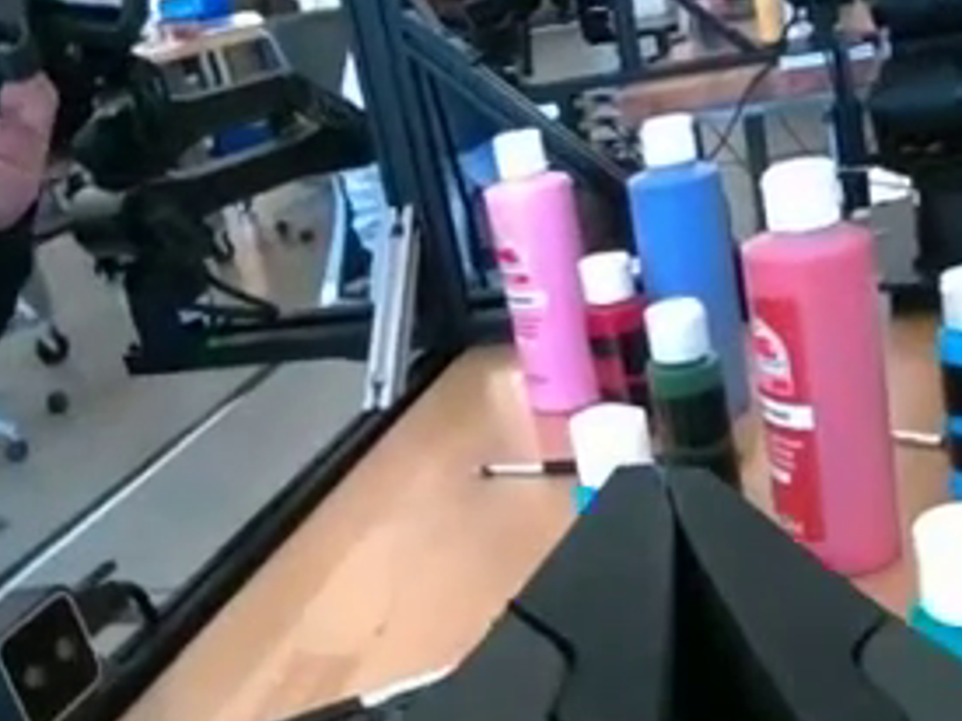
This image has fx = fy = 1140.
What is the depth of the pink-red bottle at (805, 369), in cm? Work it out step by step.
Physical size ≈ 4.8 cm
Endpoints: (752, 374), (881, 362)
Size in the image = √((881 - 752)² + (374 - 362)²) = 130 px
Depth = focal length × physical size / size in the image = 1140 × 4.8 / 130 = 42.1 cm
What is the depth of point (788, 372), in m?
0.429
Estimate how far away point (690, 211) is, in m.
0.580
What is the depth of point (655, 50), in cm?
223.5
